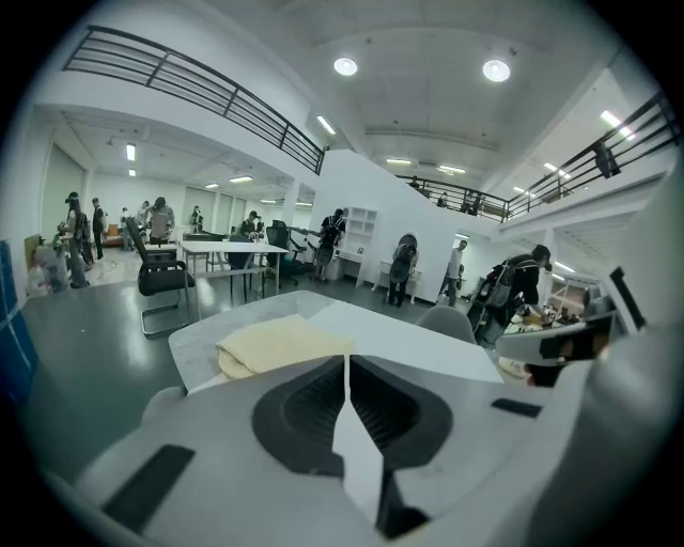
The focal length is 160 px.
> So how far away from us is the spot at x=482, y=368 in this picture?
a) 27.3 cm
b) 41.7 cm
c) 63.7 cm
b
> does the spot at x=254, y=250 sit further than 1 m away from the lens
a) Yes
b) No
a
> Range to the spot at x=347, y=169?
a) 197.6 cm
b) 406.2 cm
b
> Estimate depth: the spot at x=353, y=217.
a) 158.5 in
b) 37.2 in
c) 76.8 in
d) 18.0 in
a
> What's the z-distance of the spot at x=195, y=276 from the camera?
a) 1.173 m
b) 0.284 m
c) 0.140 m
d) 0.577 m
a
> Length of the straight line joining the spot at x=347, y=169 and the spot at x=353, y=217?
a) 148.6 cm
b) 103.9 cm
a
